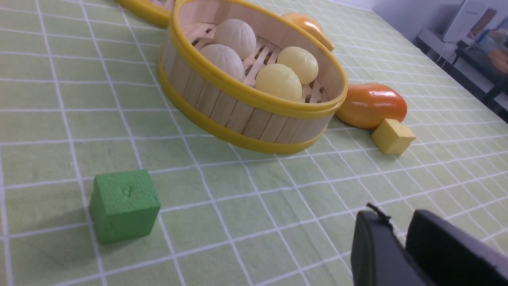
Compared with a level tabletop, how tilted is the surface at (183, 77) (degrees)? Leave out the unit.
90

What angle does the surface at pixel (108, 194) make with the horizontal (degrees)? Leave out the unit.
0

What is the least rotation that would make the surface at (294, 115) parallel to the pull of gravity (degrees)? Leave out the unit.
5

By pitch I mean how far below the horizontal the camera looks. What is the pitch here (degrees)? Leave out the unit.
38

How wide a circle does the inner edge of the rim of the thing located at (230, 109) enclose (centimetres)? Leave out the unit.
20.1

